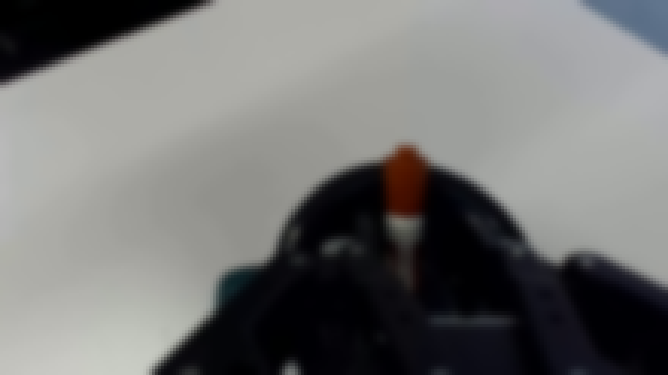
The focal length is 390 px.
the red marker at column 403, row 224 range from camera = 0.158 meters
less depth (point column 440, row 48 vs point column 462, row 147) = point column 462, row 147
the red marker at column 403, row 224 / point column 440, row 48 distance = 0.240 meters
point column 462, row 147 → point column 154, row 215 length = 0.223 meters
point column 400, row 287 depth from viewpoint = 0.100 meters
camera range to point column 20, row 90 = 0.327 meters
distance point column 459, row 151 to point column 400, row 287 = 0.211 meters
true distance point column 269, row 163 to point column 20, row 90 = 0.222 meters
